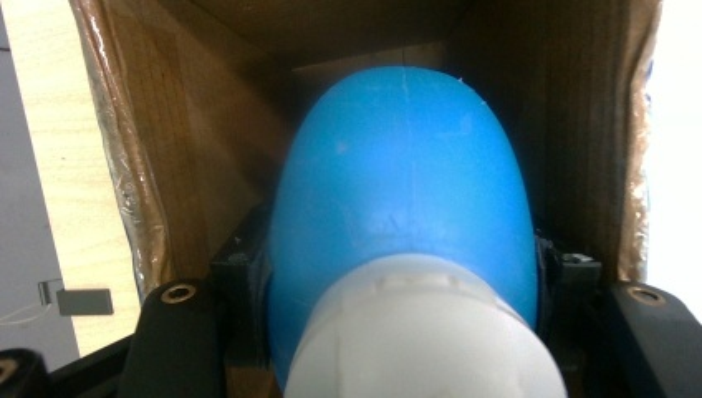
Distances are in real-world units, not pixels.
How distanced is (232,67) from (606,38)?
0.11m

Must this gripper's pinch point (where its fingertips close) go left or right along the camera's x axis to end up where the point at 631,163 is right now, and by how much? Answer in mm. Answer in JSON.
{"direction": "right", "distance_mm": 45}

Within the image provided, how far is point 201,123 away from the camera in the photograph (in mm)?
100

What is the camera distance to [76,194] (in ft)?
0.89

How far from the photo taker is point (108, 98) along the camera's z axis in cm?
6.8

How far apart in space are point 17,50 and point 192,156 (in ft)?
0.91

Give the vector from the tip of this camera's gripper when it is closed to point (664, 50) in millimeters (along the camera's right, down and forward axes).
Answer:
(171, -93, 92)

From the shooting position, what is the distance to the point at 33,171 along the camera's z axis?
10.97 inches

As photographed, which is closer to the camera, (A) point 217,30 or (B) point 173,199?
(B) point 173,199

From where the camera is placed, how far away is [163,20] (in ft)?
0.28

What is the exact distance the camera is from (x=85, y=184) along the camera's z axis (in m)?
0.27

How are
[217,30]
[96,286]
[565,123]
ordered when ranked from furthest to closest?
1. [96,286]
2. [217,30]
3. [565,123]

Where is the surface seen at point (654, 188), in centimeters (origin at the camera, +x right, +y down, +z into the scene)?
(18.4, -0.7, 21.6)

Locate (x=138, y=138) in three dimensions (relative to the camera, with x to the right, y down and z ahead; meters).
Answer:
(-0.044, -0.012, 0.073)

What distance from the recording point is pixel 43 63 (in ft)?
0.85

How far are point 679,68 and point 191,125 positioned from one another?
0.26 m

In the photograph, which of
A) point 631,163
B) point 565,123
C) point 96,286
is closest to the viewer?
point 631,163

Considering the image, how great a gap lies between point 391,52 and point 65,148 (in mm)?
248

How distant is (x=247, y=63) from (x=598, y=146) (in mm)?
119

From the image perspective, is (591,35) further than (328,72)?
No

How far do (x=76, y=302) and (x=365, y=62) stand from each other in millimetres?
290

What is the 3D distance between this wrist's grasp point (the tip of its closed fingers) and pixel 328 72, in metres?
0.14

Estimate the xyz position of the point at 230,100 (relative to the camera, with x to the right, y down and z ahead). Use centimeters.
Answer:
(-4.1, -3.3, 12.1)

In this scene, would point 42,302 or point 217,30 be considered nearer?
point 217,30

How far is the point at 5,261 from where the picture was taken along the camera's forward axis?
0.30 meters

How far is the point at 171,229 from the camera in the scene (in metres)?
0.08

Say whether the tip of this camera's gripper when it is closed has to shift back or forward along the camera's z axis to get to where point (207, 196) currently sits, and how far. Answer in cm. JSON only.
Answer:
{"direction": "back", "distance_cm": 2.7}
